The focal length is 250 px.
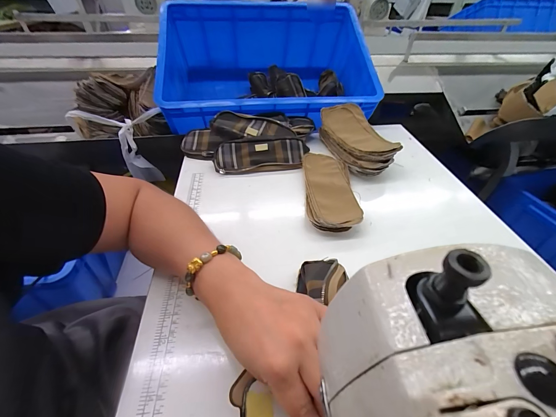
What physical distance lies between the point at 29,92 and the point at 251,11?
0.72 m

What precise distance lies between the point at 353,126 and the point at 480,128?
546 millimetres

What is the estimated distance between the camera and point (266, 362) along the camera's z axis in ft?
0.61

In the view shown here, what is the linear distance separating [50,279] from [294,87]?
72.0 centimetres

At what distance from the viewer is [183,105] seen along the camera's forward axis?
1.786 ft

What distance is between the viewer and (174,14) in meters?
0.68

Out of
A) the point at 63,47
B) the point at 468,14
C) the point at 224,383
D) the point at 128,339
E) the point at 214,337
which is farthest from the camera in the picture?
the point at 468,14

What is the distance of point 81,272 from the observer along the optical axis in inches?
21.37

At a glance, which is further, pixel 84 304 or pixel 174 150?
pixel 174 150

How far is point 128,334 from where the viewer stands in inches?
16.42

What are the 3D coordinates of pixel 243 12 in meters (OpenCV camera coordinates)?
(-0.093, -0.535, 0.692)

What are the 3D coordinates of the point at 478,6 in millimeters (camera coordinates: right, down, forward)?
(989, -998, 1252)

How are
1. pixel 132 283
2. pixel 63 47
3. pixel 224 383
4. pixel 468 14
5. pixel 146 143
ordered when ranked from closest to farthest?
1. pixel 224 383
2. pixel 146 143
3. pixel 132 283
4. pixel 63 47
5. pixel 468 14

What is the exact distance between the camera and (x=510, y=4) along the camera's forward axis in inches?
49.27

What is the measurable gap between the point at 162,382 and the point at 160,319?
2.52 inches

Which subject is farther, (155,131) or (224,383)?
(155,131)

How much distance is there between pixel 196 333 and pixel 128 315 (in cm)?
24.0

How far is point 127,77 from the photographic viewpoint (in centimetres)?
76.0

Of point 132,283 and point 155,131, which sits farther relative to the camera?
point 132,283

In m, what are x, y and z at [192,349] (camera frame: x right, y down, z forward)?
(-0.090, 0.149, 0.268)

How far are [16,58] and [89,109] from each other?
0.45 m

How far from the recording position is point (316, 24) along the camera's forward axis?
0.74m

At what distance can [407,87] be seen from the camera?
0.90m
